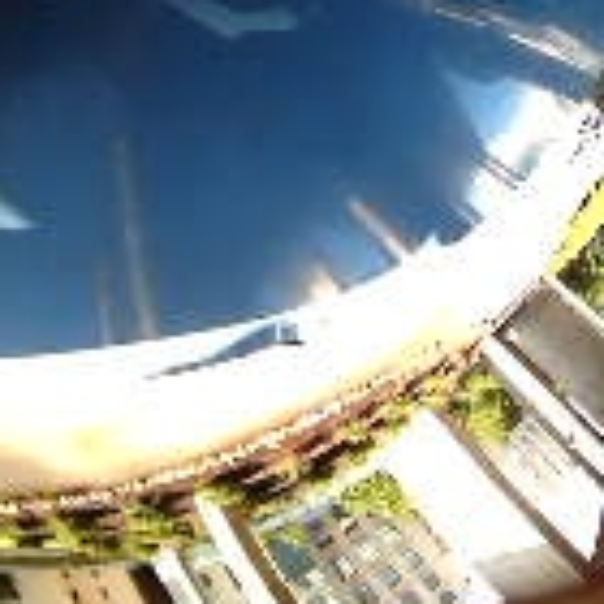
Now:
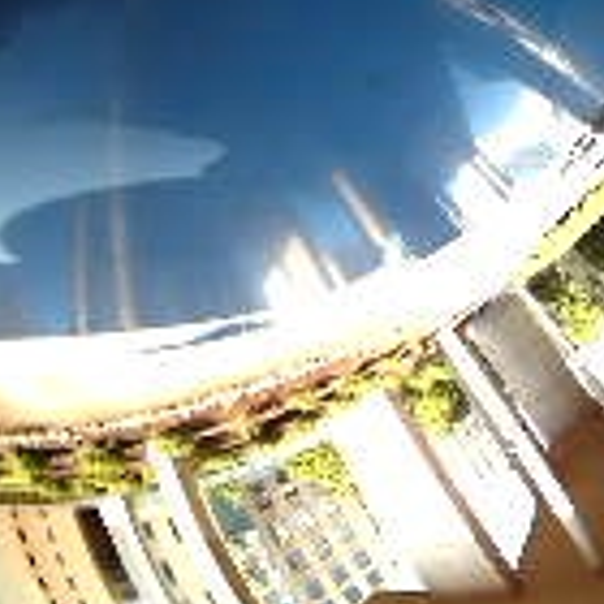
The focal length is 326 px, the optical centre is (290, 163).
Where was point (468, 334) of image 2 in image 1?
[509, 337]
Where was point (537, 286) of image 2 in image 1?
[569, 278]
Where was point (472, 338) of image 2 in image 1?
[514, 341]
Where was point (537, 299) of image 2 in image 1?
[572, 291]
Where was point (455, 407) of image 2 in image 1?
[507, 415]
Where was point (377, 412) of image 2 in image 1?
[429, 432]
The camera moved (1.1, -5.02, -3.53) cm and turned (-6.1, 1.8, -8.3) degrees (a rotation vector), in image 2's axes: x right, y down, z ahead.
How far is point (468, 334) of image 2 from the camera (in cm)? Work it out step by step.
Same point in image 1: (509, 337)
Lens distortion: too large to triangulate
Depth: about 697.9 cm
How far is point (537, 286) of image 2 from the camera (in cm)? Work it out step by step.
Same point in image 1: (569, 278)
Lens distortion: too large to triangulate
Depth: about 631.4 cm
